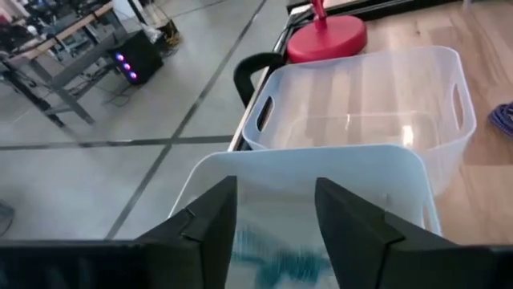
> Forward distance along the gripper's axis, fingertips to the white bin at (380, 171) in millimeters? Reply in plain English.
94 millimeters ahead.
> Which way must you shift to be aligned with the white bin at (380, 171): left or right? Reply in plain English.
For the white bin at (380, 171), it's right.
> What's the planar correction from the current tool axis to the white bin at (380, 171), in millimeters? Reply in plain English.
The gripper should go 88 millimeters right and 34 millimeters down.
